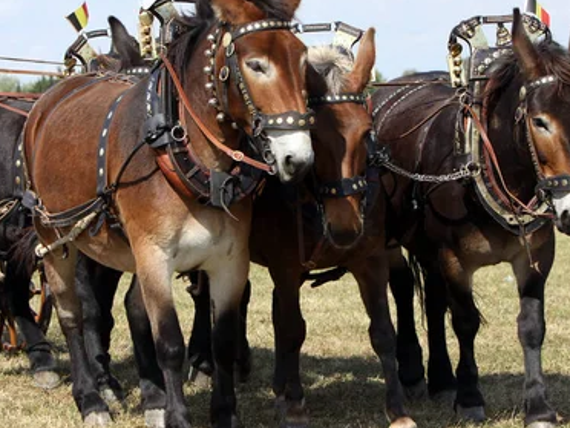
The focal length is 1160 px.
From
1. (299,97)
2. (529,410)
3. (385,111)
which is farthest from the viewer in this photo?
(385,111)

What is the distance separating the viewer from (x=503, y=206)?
20.0ft

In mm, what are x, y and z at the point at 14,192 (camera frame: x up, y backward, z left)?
(142, -7673, 1780)

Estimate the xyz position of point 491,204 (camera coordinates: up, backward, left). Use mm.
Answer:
(48, -6113, -1086)

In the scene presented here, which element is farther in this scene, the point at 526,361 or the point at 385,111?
the point at 385,111

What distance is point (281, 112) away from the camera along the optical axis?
5.17 meters

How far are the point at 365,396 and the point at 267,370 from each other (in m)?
1.23

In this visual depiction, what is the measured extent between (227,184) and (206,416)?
1.99 meters

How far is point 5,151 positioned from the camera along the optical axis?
793cm

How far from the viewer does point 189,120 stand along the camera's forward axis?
5661mm

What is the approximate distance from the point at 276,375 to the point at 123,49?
247 cm

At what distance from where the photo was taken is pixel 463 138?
20.8ft

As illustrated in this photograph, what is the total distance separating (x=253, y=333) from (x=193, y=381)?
2.07m

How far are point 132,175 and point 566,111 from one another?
85.4 inches

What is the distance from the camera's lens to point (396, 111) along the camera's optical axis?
7533 mm

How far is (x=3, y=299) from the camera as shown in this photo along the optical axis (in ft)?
29.5

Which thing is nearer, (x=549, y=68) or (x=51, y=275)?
(x=549, y=68)

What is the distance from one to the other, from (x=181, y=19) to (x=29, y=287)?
345 centimetres

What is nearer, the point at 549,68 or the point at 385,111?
the point at 549,68

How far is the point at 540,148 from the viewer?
576 cm

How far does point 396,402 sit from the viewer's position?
6.09 metres

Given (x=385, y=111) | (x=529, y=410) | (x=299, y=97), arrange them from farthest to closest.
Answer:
(x=385, y=111) → (x=529, y=410) → (x=299, y=97)

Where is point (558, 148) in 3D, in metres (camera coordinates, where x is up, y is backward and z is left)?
(0.32, -5.68, -1.34)
